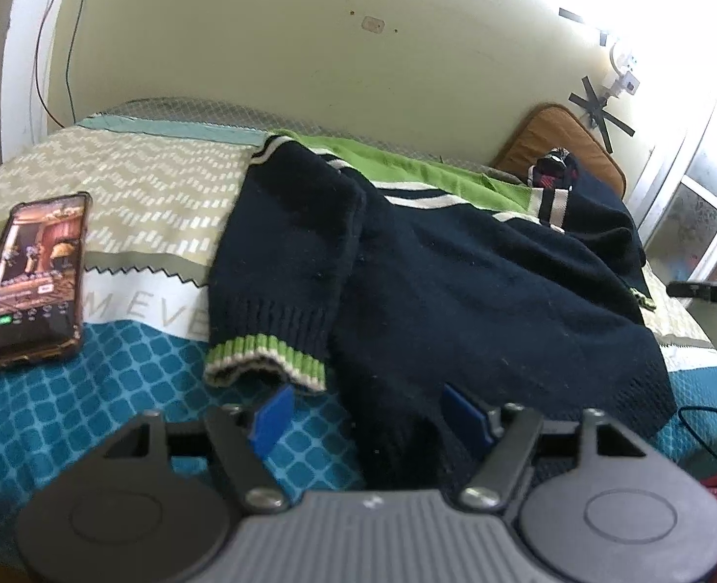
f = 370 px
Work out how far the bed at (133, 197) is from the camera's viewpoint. 23.9 cm
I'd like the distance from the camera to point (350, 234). 21.9 cm
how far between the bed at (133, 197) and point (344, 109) 42.7 cm
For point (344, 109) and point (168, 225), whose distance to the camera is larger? Point (344, 109)
